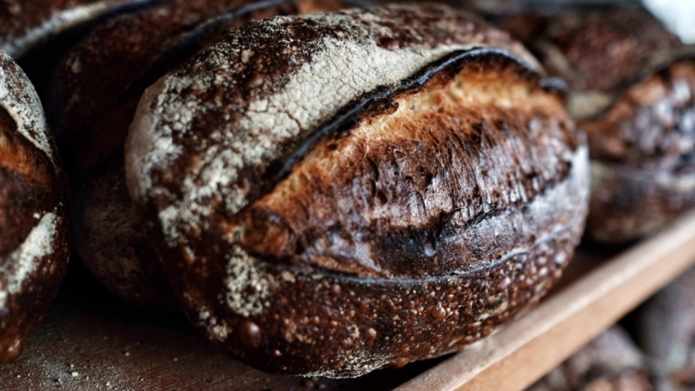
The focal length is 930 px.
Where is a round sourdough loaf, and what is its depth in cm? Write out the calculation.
Position in the image: (357, 188)
Opposite edges: (133, 199), (585, 173)
Apparent span = √((585 − 133)² + (199 − 173)²) = 453 px
Physical span ≈ 23.0 cm
Distance from the camera = focal length × physical span / apparent span = 930 × 23.0 / 453 = 47.2 cm
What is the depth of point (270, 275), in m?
0.452
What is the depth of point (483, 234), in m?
0.504
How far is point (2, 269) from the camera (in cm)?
43.4
